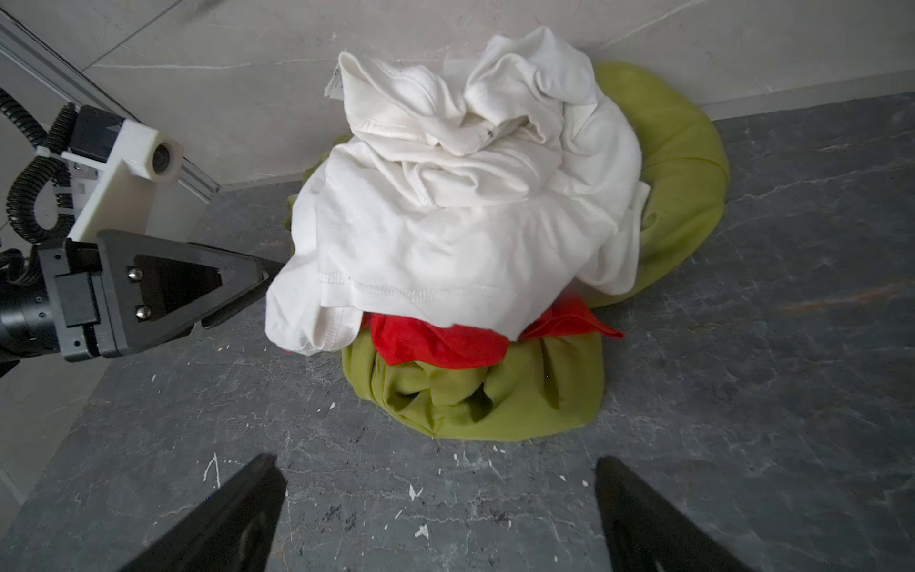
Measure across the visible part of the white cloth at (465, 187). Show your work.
True size ≈ 22.5 cm
Opposite edges: (298, 199), (637, 176)
Size in the image = √((637 - 298)² + (199 - 176)²) = 340 px
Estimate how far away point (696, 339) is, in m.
0.215
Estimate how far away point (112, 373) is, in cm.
50.6
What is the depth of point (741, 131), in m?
0.265
